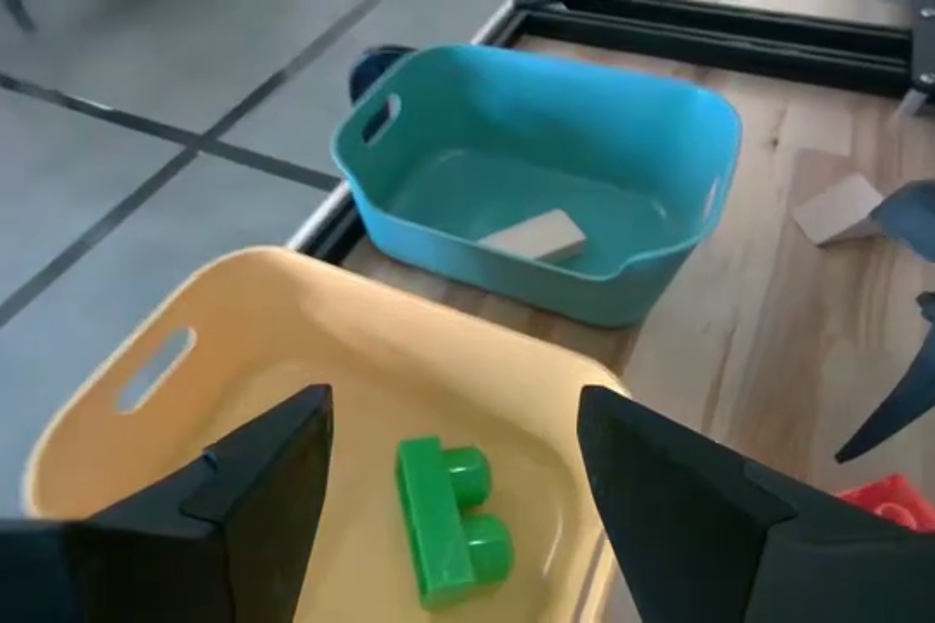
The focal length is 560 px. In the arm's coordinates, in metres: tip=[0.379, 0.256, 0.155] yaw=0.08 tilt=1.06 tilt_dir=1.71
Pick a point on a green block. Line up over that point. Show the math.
Green block: at (449, 521)
Where the gripper would land: (479, 612)
Offset right in the image: about -0.010 m
Offset up in the image: about 0.027 m
Image right, in the arm's axes = (cos(yaw), sin(yaw)) = (cos(0.08), sin(0.08)) = (0.997, 0.080)
Image up, in the arm's axes = (-sin(yaw), cos(yaw)) = (-0.080, 0.997)
Move = offset right * image right + offset up * image up = -0.010 * (0.997, 0.080) + 0.027 * (-0.080, 0.997) = (-0.012, 0.026) m
New position = tip + move = (0.379, 0.256) + (-0.012, 0.026) = (0.367, 0.282) m
Length of the move = sqrt((-0.012)^2 + 0.026^2) = 0.029 m
Lined up to begin with (within 0.02 m)? 0.029 >= 0.02, so no
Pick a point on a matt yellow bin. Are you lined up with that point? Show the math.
Matt yellow bin: at (257, 329)
Where the gripper would land: (479, 612)
Offset right in the image: about -0.106 m
Offset up in the image: about 0.129 m
Image right, in the arm's axes = (cos(yaw), sin(yaw)) = (cos(0.08), sin(0.08)) = (0.997, 0.080)
Image up, in the arm's axes = (-sin(yaw), cos(yaw)) = (-0.080, 0.997)
Move = offset right * image right + offset up * image up = -0.106 * (0.997, 0.080) + 0.129 * (-0.080, 0.997) = (-0.116, 0.120) m
New position = tip + move = (0.379, 0.256) + (-0.116, 0.120) = (0.263, 0.376) m
Length of the move = sqrt((-0.116)^2 + 0.120^2) = 0.167 m
Lined up (within 0.02 m)? 0.167 >= 0.02, so no
